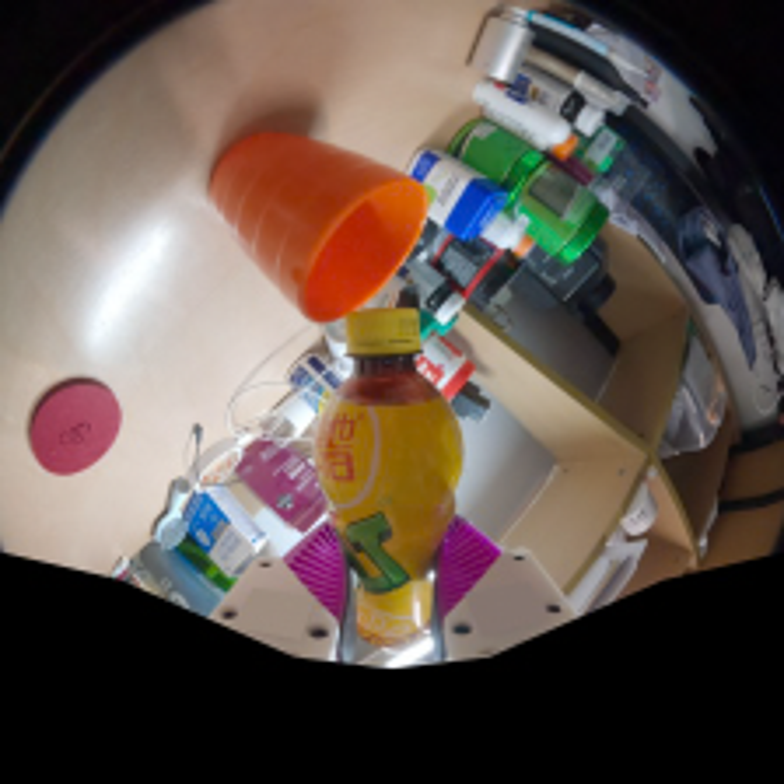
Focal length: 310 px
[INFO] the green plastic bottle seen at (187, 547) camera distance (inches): 15
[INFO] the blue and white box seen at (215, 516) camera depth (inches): 14
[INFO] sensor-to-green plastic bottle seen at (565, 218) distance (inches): 9
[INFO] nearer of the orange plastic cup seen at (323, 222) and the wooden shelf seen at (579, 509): orange plastic cup
